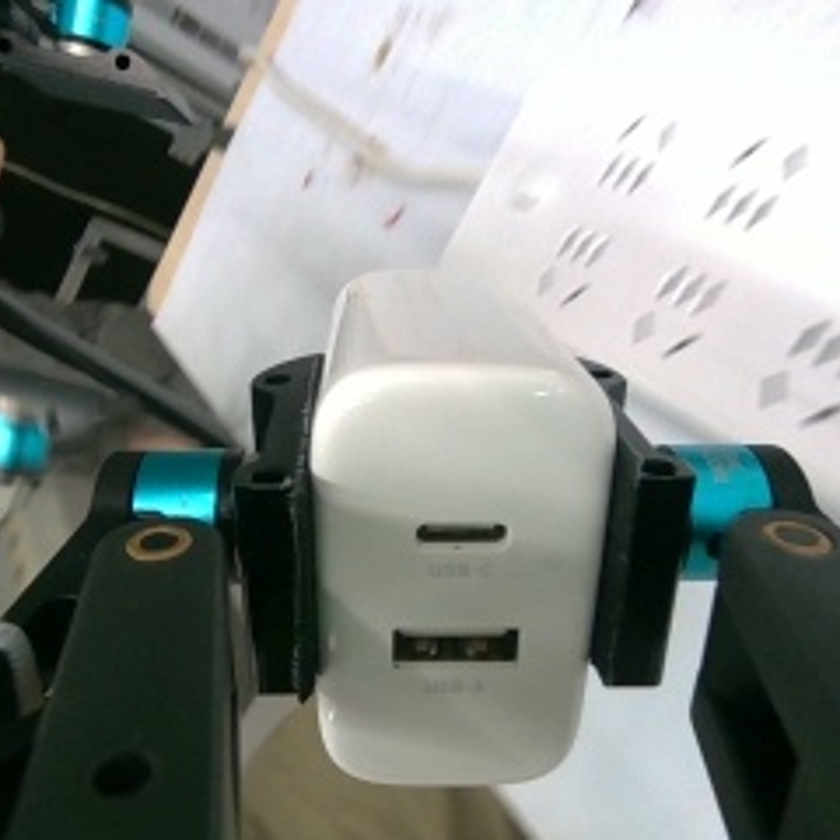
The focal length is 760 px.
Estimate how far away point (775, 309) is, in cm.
18.7
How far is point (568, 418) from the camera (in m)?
0.080
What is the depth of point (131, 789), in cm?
5.1
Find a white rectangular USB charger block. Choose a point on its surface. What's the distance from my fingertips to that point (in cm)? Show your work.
Where the fingertips would meet: at (416, 463), depth ≈ 11.2 cm
White rectangular USB charger block: at (463, 432), depth ≈ 8.1 cm
Ahead = object depth − fingertip depth = 8.1 − 11.2 = -3.1 cm
Right of the fingertips ≈ 0.3 cm
Down from the fingertips ≈ -0.5 cm
Total distance = √(ahead² + right² + down²) = √((-3.1)² + 0.3² + (-0.5)²) = 3.2 cm
